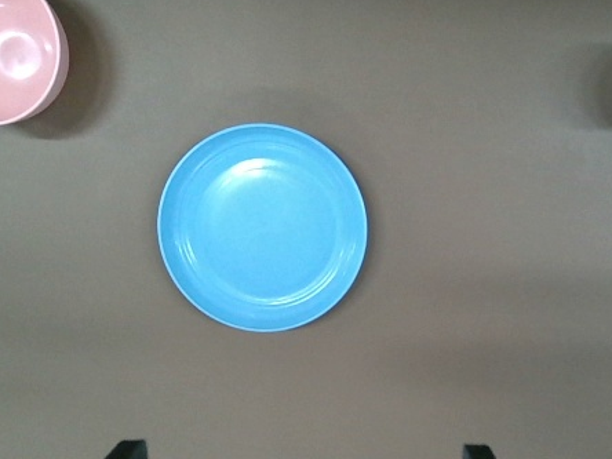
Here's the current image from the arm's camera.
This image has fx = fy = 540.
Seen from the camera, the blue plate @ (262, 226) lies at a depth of 20.8 inches.
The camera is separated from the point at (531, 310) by 20.6 inches.
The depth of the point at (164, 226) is 20.5 inches.
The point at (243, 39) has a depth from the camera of 20.3 inches.
